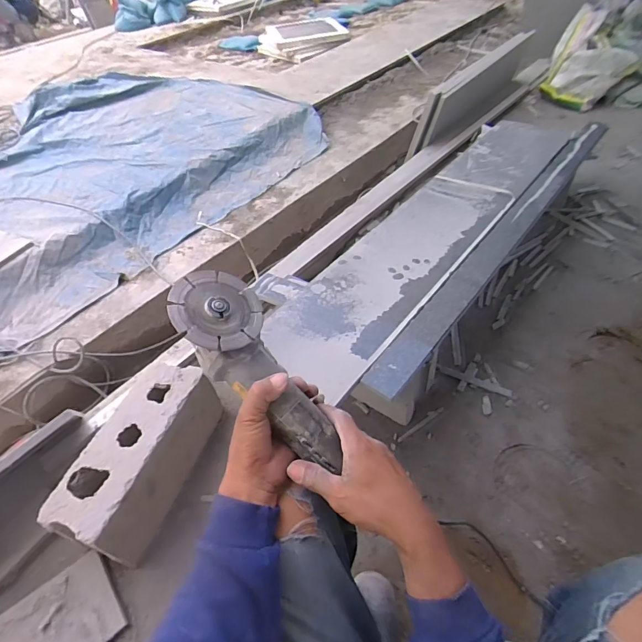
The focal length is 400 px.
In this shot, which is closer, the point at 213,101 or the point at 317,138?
the point at 317,138

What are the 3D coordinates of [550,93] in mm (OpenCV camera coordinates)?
(1240, -1231, 2153)

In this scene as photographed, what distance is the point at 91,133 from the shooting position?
2.163 m

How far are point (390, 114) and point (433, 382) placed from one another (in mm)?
1900

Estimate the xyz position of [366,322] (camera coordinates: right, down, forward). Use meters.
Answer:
(0.099, 0.004, 0.877)

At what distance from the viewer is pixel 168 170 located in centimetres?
183.6

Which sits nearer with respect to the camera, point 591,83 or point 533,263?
point 533,263

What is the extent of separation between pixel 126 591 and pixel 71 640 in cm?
12.2

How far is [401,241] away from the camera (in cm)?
109.7

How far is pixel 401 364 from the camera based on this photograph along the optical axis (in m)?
0.790

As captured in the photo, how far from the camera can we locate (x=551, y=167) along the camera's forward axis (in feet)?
4.353

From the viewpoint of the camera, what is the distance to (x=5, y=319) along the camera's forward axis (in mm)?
1390

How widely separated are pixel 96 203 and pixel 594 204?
1.979 meters

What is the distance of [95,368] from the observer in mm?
1311

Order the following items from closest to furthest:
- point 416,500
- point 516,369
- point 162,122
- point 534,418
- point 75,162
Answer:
point 416,500, point 534,418, point 516,369, point 75,162, point 162,122

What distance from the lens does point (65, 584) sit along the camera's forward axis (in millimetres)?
779

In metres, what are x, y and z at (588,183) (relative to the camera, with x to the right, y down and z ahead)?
(1.108, -0.568, 1.651)

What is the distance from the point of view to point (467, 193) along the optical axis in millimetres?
1234

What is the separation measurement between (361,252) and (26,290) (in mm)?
1250

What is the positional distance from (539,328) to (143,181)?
167.4 centimetres

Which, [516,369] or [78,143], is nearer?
[516,369]

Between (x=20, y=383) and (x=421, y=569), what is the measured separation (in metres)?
1.306

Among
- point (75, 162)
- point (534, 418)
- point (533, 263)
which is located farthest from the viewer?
point (75, 162)
